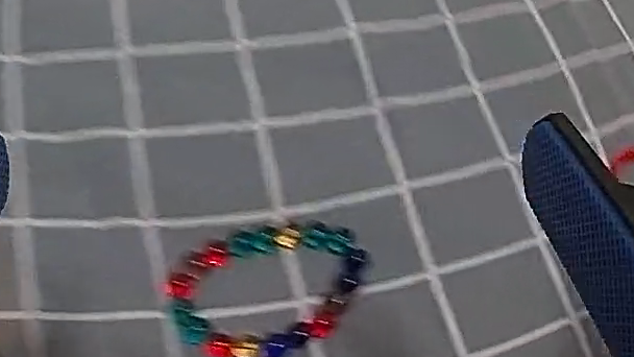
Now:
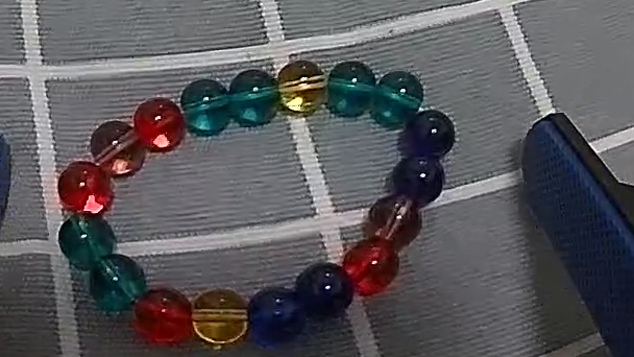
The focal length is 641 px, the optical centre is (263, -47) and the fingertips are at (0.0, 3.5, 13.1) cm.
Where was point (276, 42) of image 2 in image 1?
[278, 208]
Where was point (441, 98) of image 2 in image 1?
[364, 241]
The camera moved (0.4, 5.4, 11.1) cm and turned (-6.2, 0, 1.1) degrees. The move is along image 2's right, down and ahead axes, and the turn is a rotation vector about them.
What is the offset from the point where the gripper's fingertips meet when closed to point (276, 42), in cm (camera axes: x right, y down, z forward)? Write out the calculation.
In image 1: (278, 208)
Lens distortion: too large to triangulate
Depth by eye ≈ 12.8 cm
Right of the camera = (x − centre x) × depth / focal length = (276 − 263) × 12.8 / 641 = 0.3 cm
Down from the camera = (y − centre y) × depth / focal length = (42 − (-47)) × 12.8 / 641 = 1.8 cm
From the fingertips = (right, down, depth) − fingertips = (0.3, 1.8, 12.8) − (0.0, 3.5, 13.1) = (0.3, -1.7, -0.3) cm
Between the fingers? maybe
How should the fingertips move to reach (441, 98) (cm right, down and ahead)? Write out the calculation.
In image 1: (364, 241)
Lens distortion: significant, but it mostly cancels in the depth
Without the rotation = (364, 241) rotated by (6.2, 0, -1.1) degrees = (365, 159)
Shift in x = 365 − 441 = -76 px
Pixels from centre = 365 − 263 = 102 px
Depth = (focal length × move right − pixels from centre × move ahead) / shift = (641 × 0.4 − 102 × 11.1) / (-76) = (256.4 − 1132.2) / (-76) = -875.8 / (-76) = 11.5 cm
Right of the camera = (x − centre x) × depth / focal length = (441 − 263) × 11.5 / 641 = 3.2 cm
Down from the camera = (y − centre y) × depth / focal length = (98 − (-47)) × 11.5 / 641 = 2.6 cm
From the fingertips = (right, down, depth) − fingertips = (3.2, 2.6, 11.5) − (0.0, 3.5, 13.1) = (3.2, -0.9, -1.6) cm
Between the fingers? maybe
